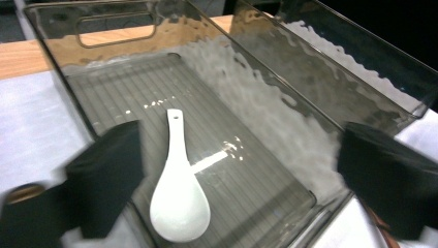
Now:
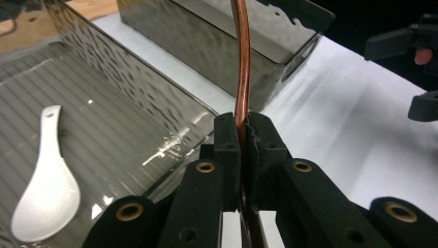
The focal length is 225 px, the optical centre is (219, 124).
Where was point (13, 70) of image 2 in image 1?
[139, 70]
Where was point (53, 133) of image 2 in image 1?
[180, 136]
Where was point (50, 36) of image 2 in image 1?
[172, 47]
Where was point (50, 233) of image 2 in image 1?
[187, 237]
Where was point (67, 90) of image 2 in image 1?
[183, 97]
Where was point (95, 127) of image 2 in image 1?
[209, 138]
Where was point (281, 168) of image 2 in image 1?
on the gripper
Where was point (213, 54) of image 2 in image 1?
[328, 93]
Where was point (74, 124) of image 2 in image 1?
[190, 131]
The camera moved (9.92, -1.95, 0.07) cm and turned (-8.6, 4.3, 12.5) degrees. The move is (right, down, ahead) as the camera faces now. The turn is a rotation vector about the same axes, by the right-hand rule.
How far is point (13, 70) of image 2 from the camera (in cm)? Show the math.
In image 1: (139, 70)
Lens distortion: small
Without the rotation = (139, 70) rotated by (8.6, -4.3, -12.5) degrees = (101, 53)
Parallax in x = 101 − 13 = 88 px
Pixels from centre = 101 − 219 = -118 px
Depth = (focal length × move right − pixels from centre × move ahead) / parallax = (225 × 9.92 − (-118) × 0.07) / 88 = (2232 − (-8.26)) / 88 = 2240.26 / 88 = 25.5 cm
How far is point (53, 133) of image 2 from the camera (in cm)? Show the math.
In image 1: (180, 136)
Lens distortion: small
Without the rotation = (180, 136) rotated by (8.6, -4.3, -12.5) degrees = (162, 113)
Parallax in x = 162 − 53 = 109 px
Pixels from centre = 162 − 219 = -57 px
Depth = (focal length × move right − pixels from centre × move ahead) / parallax = (225 × 9.92 − (-57) × 0.07) / 109 = (2232 − (-3.99)) / 109 = 2235.99 / 109 = 20.5 cm
